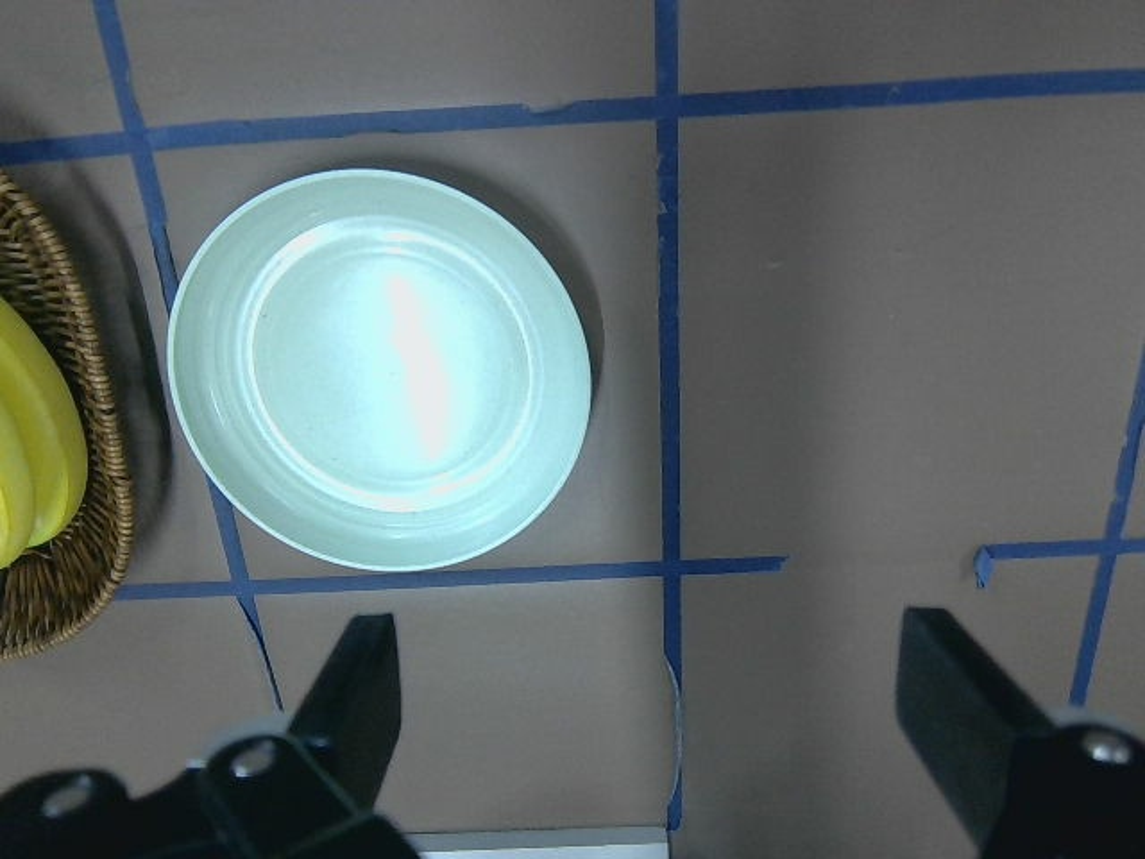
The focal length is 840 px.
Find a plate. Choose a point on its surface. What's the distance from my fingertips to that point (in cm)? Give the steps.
Where the fingertips would meet: pixel (646, 630), depth ≈ 15.9 cm
Plate: pixel (380, 357), depth ≈ 40.7 cm
Forward = object depth - fingertip depth = 40.7 - 15.9 = 24.8 cm
Right of the fingertips ≈ -11.2 cm
Down from the fingertips ≈ -7.3 cm
Distance = √(forward² + right² + down²) = √(24.8² + (-11.2)² + (-7.3)²) = 28.2 cm
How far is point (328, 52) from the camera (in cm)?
36.1
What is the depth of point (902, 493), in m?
0.442
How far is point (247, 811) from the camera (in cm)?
8.9
